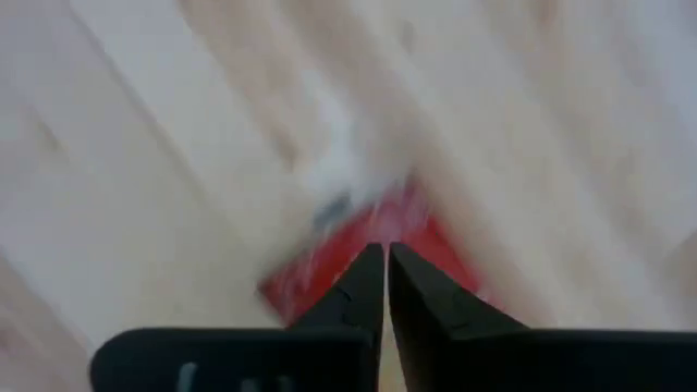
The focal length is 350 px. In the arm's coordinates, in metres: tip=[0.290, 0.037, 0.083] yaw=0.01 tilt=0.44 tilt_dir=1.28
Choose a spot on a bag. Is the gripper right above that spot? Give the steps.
Bag: at (326, 271)
Spot straight below the gripper: (350, 240)
Error right in the picture ≈ -0.012 m
Error up in the picture ≈ -0.016 m
Picture right, in the arm's axes = (cos(yaw), sin(yaw)) = (cos(0.01), sin(0.01)) = (1.000, 0.010)
Picture up, in the arm's axes = (-sin(yaw), cos(yaw)) = (-0.010, 1.000)
Move = error right · picture right + error up · picture up = -0.012 · (1.000, 0.010) + (-0.016) · (-0.010, 1.000) = (-0.012, -0.016) m
Target = tip + move = (0.290, 0.037) + (-0.012, -0.016) = (0.278, 0.021) m
Distance to move = √((-0.012)² + (-0.016)²) = 0.02000 m
Lined up (within 0.02 m)? 0.02000 ≥ 0.02, so no
